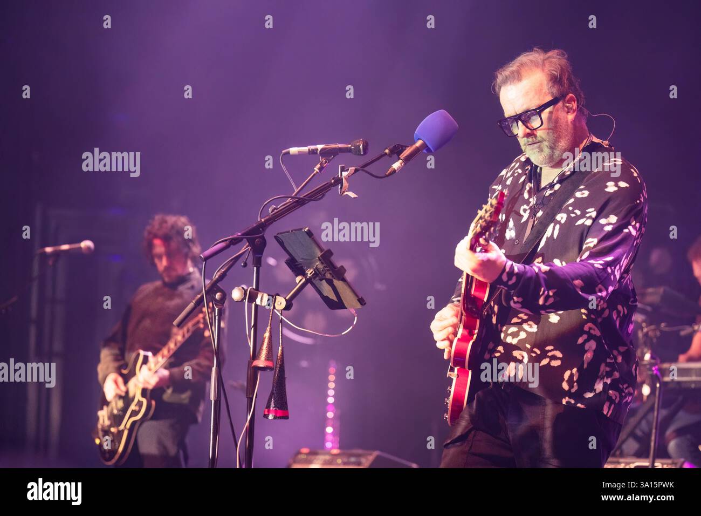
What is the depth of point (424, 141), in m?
2.676
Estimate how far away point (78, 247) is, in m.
4.668
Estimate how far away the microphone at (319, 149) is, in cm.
266.0
